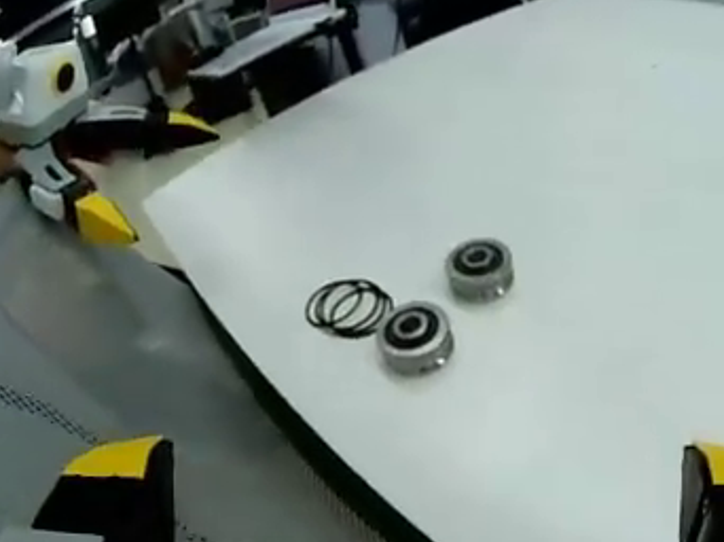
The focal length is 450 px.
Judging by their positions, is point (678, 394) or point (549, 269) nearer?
point (678, 394)

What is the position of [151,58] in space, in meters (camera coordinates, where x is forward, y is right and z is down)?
(3.328, -1.934, -1.792)

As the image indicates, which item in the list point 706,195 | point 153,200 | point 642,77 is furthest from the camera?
point 153,200

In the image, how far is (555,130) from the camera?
39.3 cm

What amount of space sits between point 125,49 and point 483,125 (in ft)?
12.859

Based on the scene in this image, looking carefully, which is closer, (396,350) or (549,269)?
(396,350)

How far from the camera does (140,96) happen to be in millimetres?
3445

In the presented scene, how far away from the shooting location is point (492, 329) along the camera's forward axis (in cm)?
24.6

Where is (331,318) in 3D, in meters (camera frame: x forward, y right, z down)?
(0.296, -0.021, 0.032)

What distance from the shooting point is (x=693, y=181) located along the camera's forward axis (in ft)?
0.904

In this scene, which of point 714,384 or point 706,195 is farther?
point 706,195

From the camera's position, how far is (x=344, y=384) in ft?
0.825

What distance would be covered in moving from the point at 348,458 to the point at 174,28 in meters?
4.236

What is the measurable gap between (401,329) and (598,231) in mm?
153

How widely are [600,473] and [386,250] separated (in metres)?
0.217

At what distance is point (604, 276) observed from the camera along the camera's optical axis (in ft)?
0.802

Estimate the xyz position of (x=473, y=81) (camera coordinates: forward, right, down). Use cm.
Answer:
(55.8, 14.7, -25.8)

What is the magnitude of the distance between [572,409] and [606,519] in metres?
0.060

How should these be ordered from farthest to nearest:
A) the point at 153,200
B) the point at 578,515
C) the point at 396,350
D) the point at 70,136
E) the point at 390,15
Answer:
the point at 390,15 > the point at 153,200 > the point at 70,136 > the point at 396,350 > the point at 578,515

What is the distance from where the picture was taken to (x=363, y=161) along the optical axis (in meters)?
0.458

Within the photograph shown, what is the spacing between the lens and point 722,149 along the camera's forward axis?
29.0cm

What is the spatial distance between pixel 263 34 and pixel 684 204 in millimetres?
864

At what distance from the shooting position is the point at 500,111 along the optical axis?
0.460 m
